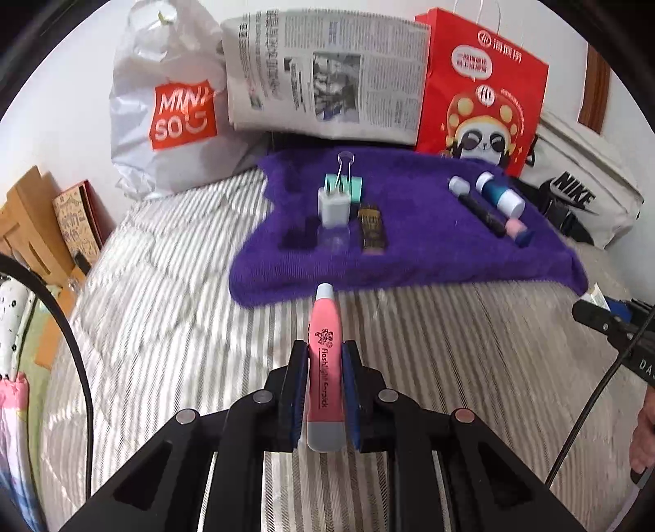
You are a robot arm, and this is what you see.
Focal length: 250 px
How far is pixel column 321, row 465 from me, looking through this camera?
I'd say 11.5 cm.
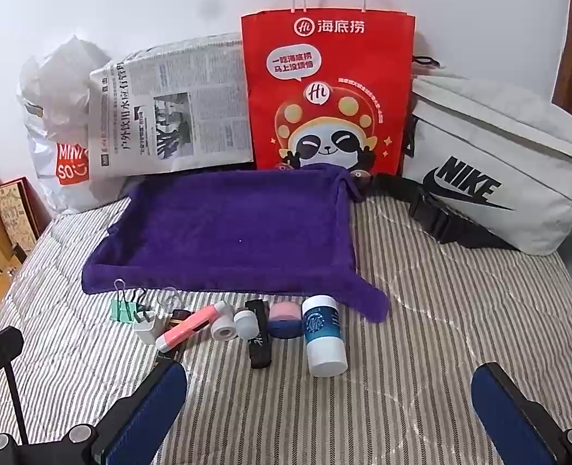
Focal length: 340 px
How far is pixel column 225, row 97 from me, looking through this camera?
I'd say 46.9 cm.
